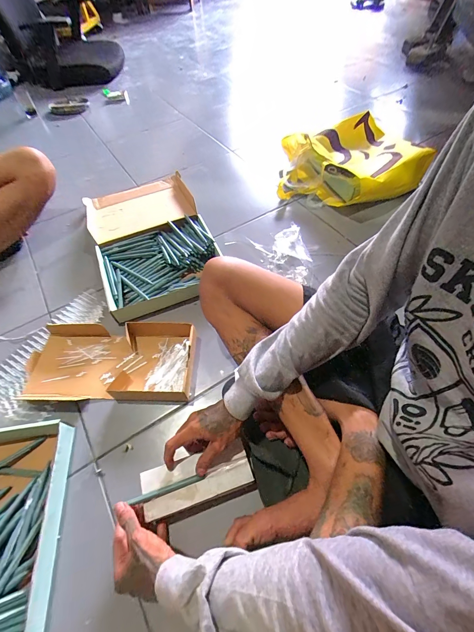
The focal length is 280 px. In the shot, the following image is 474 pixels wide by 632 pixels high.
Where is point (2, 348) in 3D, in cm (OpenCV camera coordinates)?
(-55.1, 7.5, 66.9)

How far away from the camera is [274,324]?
51.9 cm

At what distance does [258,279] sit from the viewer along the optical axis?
0.544 metres

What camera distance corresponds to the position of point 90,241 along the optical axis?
3.025 feet

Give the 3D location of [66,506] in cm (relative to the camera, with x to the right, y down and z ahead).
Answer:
(-29.5, 33.0, 49.3)

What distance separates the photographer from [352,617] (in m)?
0.198

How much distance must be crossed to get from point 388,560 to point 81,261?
952 mm

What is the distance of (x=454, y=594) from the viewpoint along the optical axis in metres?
0.157

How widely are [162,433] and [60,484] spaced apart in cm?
18.2

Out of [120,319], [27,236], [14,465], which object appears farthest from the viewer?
[27,236]

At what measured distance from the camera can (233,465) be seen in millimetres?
484

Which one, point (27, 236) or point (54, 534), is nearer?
point (54, 534)

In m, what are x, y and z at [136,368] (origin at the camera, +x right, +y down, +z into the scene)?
(-0.222, 0.116, 0.628)

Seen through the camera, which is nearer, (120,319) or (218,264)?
(218,264)

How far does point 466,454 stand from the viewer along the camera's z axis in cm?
23.8

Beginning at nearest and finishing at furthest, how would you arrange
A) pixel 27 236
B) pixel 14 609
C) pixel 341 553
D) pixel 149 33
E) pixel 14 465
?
1. pixel 341 553
2. pixel 14 609
3. pixel 14 465
4. pixel 27 236
5. pixel 149 33

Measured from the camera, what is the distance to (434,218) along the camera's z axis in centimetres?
28.4

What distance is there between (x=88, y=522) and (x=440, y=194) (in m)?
0.678

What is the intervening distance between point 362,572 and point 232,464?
30.1cm

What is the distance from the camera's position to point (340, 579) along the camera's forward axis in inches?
8.56

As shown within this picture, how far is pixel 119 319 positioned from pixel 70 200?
1.647 ft

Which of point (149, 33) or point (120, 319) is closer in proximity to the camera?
point (120, 319)

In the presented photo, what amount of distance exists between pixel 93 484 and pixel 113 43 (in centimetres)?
209.9
